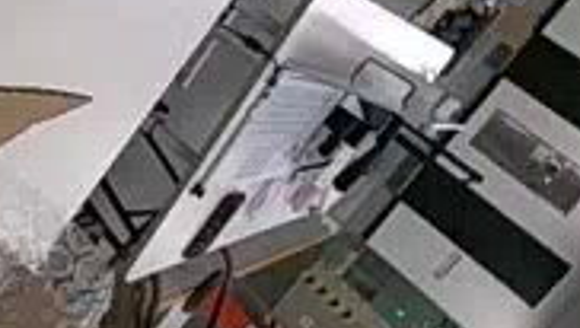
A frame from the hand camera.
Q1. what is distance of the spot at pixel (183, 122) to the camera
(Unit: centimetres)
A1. Looks like 292.8 cm.

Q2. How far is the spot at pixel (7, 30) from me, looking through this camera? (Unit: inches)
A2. The depth is 14.4 in.

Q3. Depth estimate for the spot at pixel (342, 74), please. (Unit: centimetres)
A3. About 130.3 cm from the camera.

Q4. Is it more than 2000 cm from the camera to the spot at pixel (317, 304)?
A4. No.

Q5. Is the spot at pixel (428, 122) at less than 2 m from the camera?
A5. Yes.

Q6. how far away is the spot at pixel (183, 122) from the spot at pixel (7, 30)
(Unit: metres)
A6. approx 2.582 m

